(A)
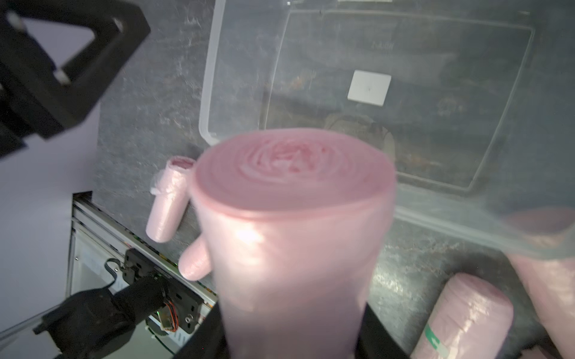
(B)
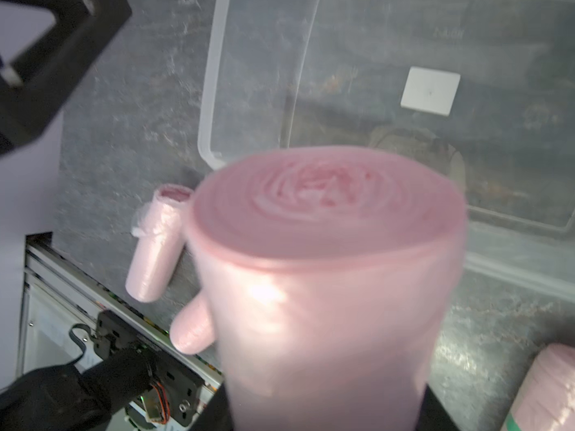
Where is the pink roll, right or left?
Right.

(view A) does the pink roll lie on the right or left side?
Right.

